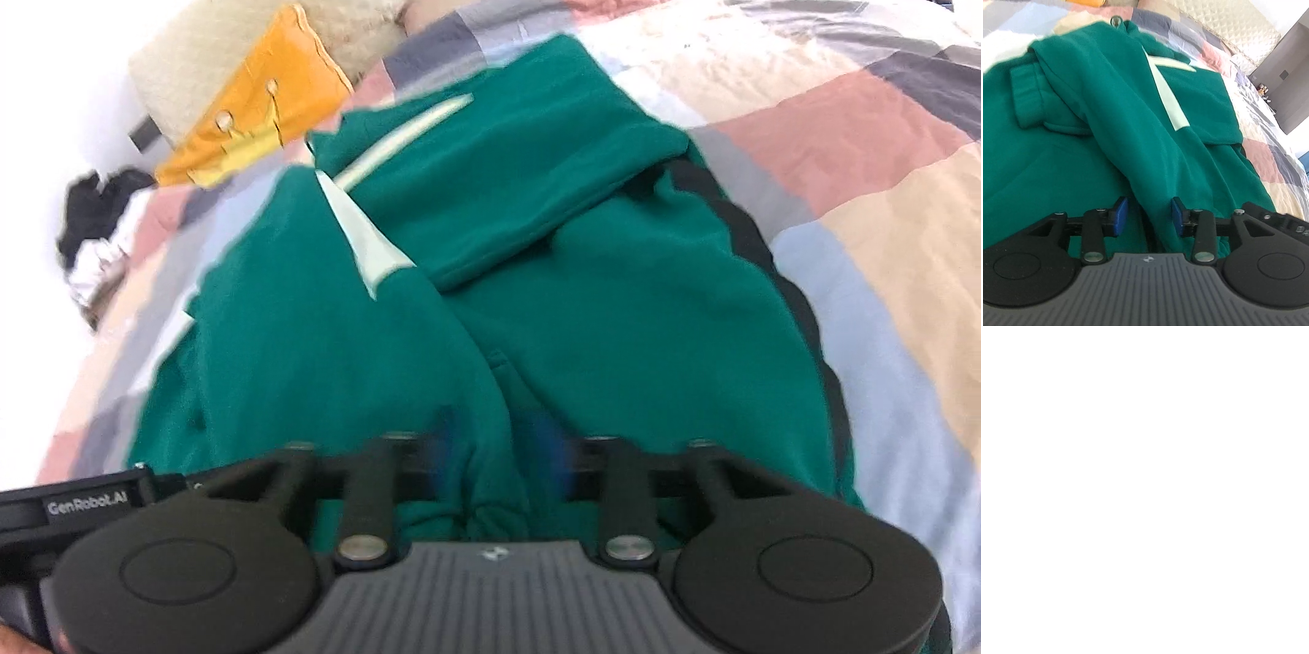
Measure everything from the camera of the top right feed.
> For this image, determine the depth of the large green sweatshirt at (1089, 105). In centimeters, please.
The depth is 18.8 cm.
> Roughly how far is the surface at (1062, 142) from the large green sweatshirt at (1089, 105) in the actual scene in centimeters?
5.3 cm
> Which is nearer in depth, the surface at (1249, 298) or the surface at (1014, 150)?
The surface at (1249, 298) is the nearer one.
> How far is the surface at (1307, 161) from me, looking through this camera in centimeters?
Around 152.0 cm.
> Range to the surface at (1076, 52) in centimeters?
The depth is 20.1 cm.
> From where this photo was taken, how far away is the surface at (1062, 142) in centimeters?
Looks like 19.9 cm.
